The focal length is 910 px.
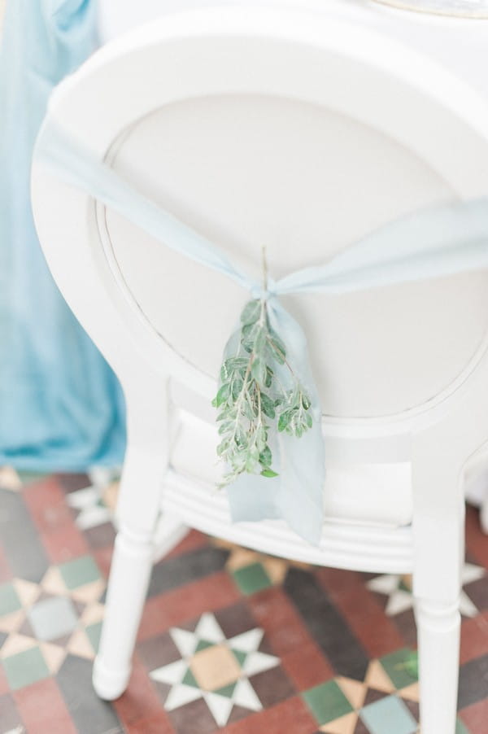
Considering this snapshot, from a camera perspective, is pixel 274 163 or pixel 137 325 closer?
pixel 274 163

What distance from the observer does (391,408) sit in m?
0.87

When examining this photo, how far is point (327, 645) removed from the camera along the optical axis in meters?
1.44

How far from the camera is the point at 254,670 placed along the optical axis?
4.59ft

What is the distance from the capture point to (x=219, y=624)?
1470mm

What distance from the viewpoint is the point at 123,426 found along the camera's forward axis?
174 centimetres

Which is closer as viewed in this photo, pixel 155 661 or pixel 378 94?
pixel 378 94

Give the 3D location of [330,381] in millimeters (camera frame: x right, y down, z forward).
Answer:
(83, 14, 872)

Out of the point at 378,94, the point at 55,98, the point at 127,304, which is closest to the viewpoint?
the point at 378,94

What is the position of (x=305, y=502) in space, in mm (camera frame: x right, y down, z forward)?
(64, 142, 959)

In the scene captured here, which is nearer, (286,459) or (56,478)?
(286,459)

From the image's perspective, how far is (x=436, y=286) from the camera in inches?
29.3

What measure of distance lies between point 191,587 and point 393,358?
833 mm

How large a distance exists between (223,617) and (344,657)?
20 cm

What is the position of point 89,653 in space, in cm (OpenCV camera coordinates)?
(-24, 45, 142)

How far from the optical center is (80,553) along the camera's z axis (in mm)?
1587

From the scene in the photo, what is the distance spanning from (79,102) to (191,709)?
0.95 metres

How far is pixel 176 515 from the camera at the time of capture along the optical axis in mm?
1113

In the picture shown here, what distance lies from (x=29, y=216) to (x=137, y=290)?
683 millimetres

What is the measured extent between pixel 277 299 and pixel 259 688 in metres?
0.79

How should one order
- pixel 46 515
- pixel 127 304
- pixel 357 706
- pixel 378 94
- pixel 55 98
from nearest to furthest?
pixel 378 94, pixel 55 98, pixel 127 304, pixel 357 706, pixel 46 515

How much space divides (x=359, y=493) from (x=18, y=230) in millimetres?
814

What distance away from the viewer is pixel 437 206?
670 millimetres
